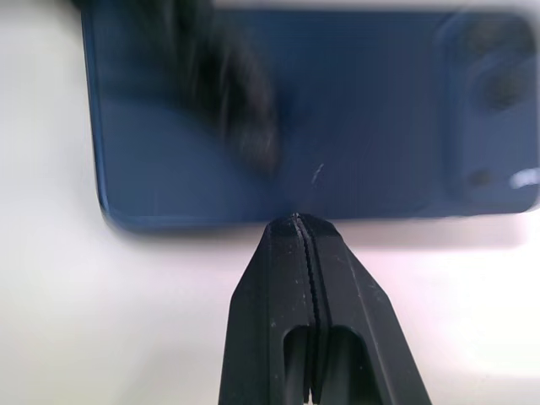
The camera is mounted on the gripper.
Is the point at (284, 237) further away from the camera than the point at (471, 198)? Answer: No
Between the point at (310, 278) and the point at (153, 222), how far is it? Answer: 0.056 meters
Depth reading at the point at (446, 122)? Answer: 0.121 meters
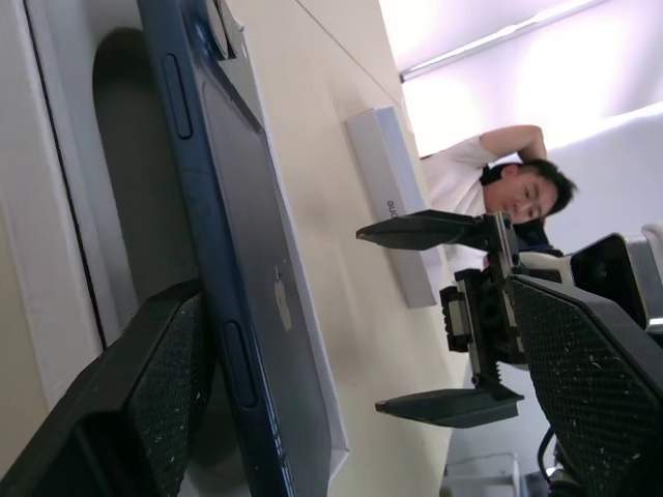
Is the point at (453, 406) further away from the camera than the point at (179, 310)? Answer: Yes
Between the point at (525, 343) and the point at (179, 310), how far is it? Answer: 0.075 meters
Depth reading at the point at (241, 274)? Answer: 0.081 meters
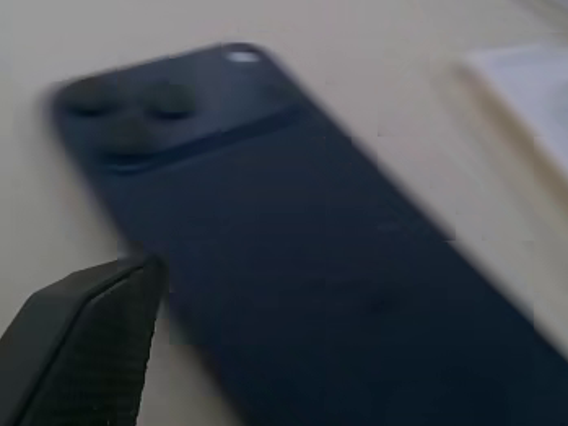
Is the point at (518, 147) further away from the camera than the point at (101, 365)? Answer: Yes
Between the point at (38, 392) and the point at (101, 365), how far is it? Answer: 0.014 meters
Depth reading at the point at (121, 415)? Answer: 0.084 meters
